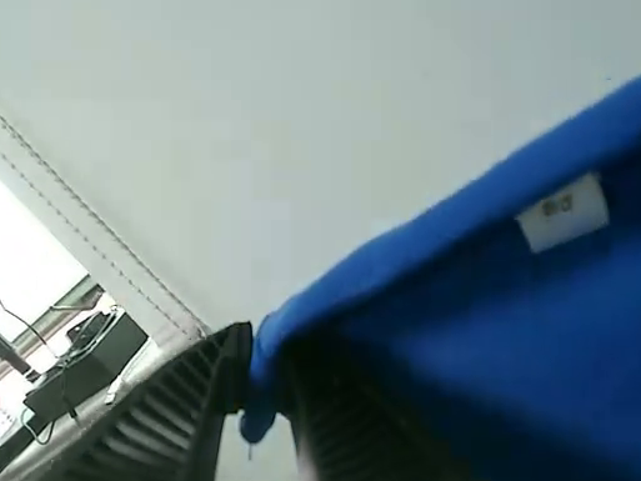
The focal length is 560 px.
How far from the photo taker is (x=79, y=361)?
0.69m

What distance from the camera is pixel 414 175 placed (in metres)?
0.56

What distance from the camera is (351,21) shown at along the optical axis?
51.0 centimetres

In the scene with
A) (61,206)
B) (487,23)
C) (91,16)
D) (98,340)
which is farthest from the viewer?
(98,340)

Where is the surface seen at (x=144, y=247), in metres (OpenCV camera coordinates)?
(-0.202, 0.009, 0.637)

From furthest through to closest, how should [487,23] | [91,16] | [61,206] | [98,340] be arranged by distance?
[98,340], [61,206], [91,16], [487,23]

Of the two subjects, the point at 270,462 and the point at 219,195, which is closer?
the point at 219,195

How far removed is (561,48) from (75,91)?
0.47 meters

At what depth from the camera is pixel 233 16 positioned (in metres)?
0.53

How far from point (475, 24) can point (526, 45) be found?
48 millimetres

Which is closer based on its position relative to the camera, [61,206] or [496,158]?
[496,158]

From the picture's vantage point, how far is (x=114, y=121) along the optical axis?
58.5cm

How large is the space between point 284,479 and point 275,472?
14mm

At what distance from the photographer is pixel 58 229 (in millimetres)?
620

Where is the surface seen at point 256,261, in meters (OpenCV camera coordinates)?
(-0.071, 0.024, 0.620)

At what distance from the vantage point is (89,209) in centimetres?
62.9

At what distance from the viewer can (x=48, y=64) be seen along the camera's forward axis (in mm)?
573

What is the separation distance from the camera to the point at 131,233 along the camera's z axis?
2.073 ft

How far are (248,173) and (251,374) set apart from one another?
1.548 feet

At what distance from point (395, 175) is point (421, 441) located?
48.0 centimetres

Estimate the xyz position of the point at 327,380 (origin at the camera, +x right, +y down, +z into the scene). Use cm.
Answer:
(0.1, 2.8, 11.3)

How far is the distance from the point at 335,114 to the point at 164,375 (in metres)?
0.46

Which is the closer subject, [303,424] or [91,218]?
[303,424]
